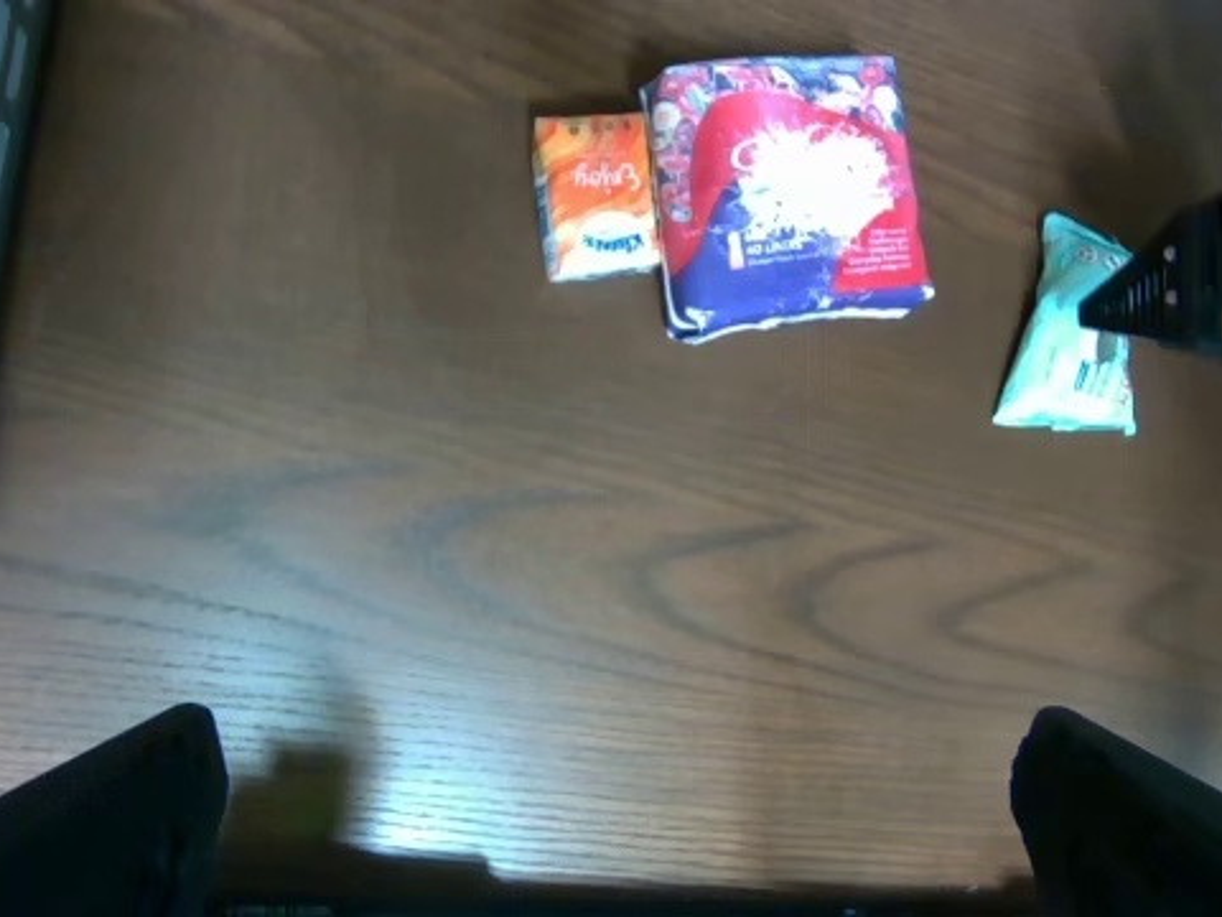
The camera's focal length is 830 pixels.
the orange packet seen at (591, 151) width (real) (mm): 54
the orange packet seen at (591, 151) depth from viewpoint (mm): 389
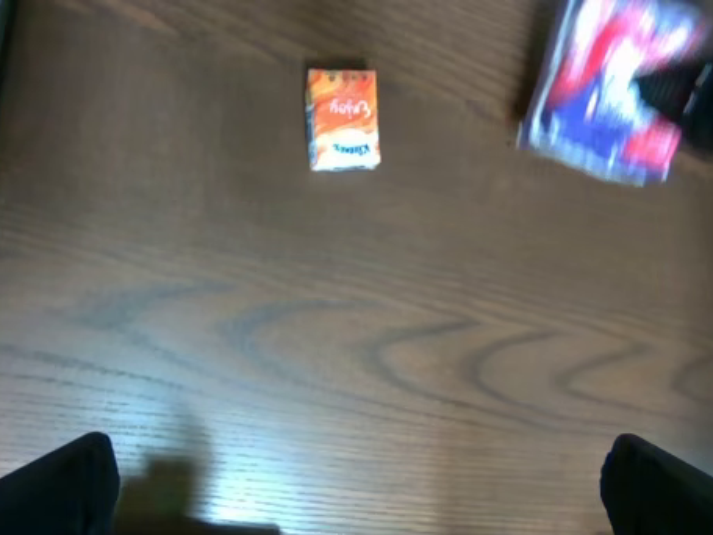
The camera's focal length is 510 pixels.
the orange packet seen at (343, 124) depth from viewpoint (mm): 389
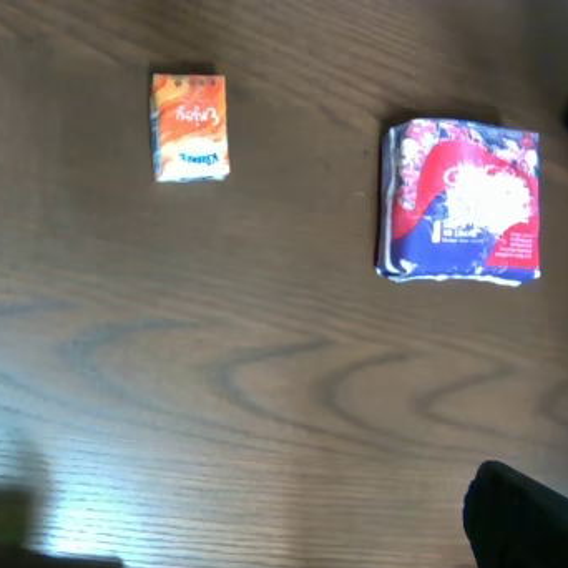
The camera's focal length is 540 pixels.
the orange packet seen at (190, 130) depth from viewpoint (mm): 389
